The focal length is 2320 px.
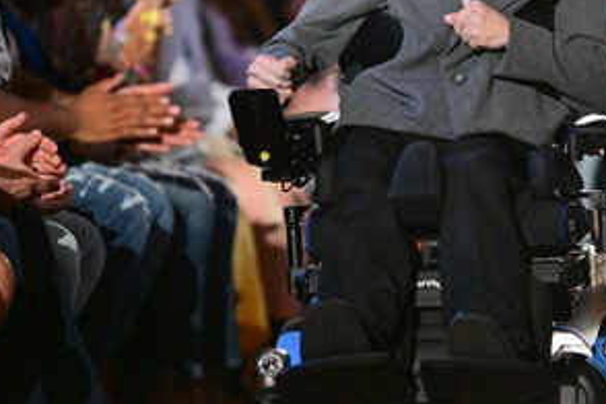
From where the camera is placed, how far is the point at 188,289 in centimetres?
501

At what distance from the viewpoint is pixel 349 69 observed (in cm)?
408

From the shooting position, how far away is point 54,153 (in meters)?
4.05

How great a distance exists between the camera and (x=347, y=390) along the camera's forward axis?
142 inches

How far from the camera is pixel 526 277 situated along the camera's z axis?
12.1 feet

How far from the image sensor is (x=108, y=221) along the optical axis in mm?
4712

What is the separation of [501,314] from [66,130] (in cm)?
128

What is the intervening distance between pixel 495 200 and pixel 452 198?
73mm

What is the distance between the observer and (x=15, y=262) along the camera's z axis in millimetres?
4034

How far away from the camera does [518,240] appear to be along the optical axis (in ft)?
12.0

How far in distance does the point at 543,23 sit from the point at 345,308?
28.4 inches

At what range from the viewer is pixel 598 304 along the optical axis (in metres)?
7.67

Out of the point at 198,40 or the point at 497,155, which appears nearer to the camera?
the point at 497,155

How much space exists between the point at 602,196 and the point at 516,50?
283 millimetres

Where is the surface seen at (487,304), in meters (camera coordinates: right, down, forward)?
(0.28, 0.16, 3.58)

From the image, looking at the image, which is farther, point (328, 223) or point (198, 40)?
point (198, 40)

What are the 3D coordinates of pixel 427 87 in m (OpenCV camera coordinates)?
(0.21, -0.19, 3.93)

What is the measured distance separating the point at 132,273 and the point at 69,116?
0.38 meters

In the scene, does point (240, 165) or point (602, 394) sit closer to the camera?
point (602, 394)

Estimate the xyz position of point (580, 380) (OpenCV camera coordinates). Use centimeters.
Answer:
(45, 29, 375)

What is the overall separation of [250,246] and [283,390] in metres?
1.72
